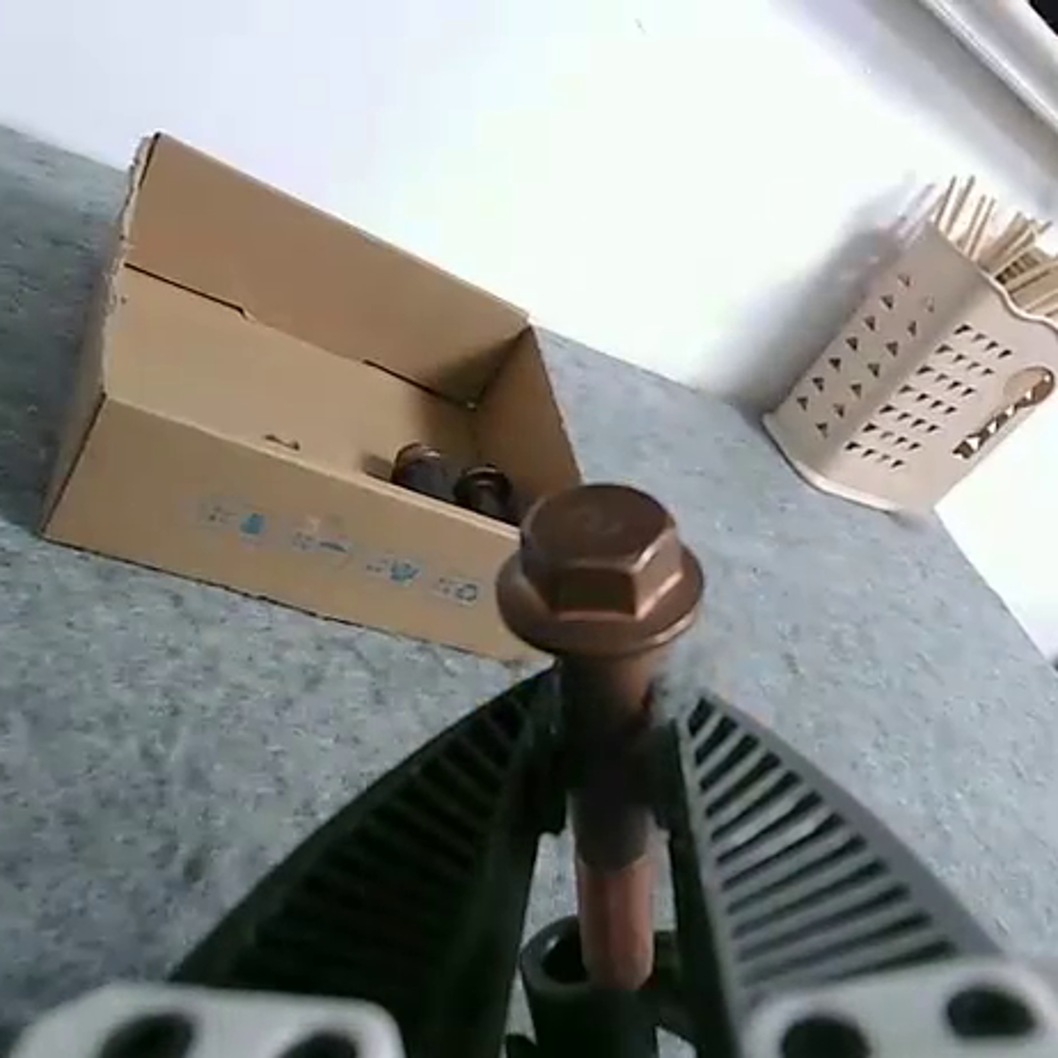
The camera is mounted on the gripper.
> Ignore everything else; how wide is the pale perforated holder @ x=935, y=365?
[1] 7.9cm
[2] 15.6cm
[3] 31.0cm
[2]
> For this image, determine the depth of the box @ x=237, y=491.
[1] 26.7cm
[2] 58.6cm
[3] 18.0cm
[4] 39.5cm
[1]
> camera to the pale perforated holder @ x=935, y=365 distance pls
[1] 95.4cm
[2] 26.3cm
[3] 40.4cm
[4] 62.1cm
[4]
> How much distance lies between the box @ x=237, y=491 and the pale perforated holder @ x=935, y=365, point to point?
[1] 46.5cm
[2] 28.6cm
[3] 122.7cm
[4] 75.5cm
[1]
